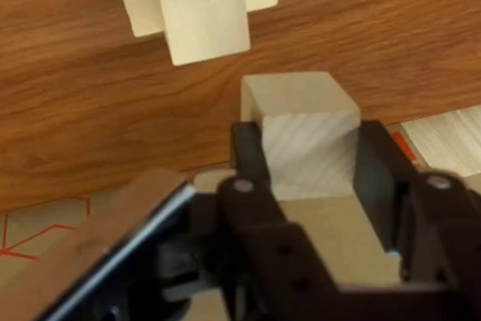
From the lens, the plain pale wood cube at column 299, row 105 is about 0.167 m away.
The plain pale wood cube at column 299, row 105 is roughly 0.028 m across.
